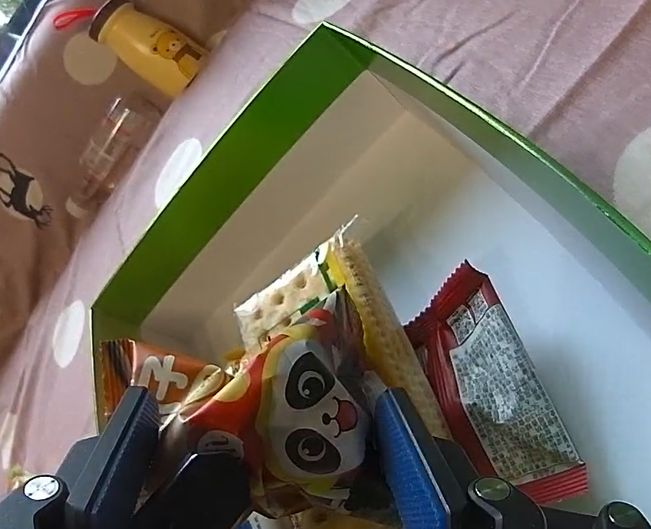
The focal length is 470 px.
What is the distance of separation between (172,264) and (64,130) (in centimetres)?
38.5

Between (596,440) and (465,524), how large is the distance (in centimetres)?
8.4

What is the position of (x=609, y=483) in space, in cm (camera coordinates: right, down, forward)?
(9.2, 6.7, 11.8)

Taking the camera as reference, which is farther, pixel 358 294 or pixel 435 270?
pixel 435 270

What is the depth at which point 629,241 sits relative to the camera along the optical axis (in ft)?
0.28

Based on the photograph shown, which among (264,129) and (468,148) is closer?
(468,148)

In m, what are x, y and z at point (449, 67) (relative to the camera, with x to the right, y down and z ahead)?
(0.070, -0.108, 0.238)

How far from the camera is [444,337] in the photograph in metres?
0.16

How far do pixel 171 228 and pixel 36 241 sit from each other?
44.7cm

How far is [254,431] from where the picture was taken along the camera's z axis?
0.11 metres

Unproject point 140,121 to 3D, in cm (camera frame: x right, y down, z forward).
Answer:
(-20.5, -16.3, 48.7)

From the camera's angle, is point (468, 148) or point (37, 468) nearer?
point (468, 148)

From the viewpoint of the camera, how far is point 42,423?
406mm

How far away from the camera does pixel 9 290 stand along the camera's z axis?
0.57 meters

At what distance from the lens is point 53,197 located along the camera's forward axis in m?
0.53

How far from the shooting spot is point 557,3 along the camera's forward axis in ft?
0.68

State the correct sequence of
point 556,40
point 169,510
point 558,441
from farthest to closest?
point 556,40
point 558,441
point 169,510

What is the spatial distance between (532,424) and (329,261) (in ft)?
0.29

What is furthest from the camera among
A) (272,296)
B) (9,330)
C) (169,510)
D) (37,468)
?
(9,330)

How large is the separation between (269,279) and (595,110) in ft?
0.62

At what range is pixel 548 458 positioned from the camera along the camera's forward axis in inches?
4.79

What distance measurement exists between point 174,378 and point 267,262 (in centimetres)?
13.8

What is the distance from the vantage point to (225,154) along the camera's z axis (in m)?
0.22
